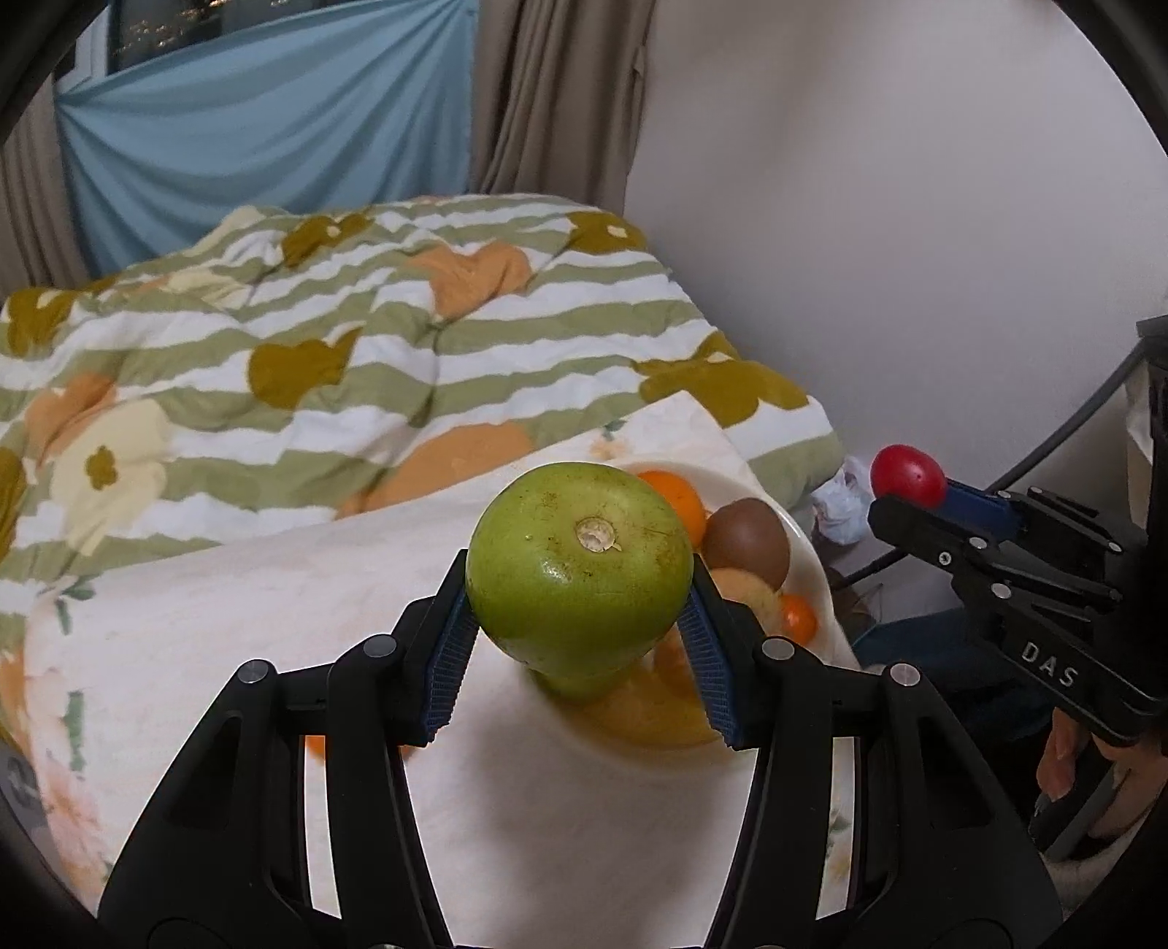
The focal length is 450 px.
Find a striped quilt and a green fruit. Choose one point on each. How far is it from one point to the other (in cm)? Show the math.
Striped quilt: pixel (282, 374), depth ≈ 51.7 cm
Green fruit: pixel (577, 558), depth ≈ 8.3 cm
Gap in the image plane ≈ 43.0 cm
Depth gap = 51.7 − 8.3 = 43.4 cm
Distance = √(gap in the image plane² + depth gap²) = √(43.0² + 43.4²) = 61.1 cm
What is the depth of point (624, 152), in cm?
106.5
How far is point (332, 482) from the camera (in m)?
0.427
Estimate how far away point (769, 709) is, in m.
0.060
